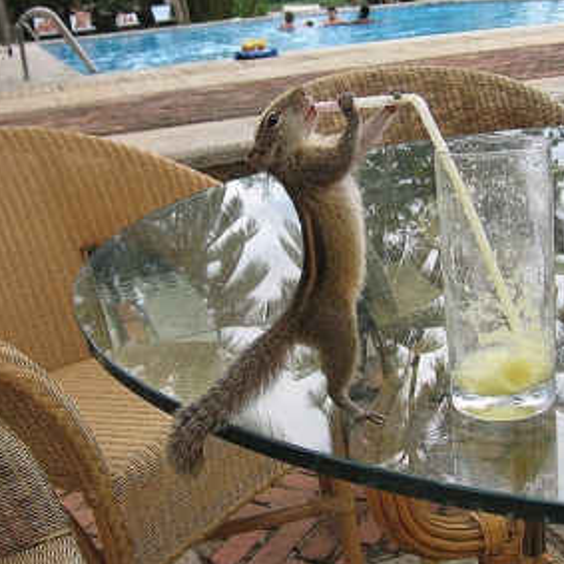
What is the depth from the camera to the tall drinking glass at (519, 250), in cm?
82.7
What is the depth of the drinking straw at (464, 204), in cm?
81.9
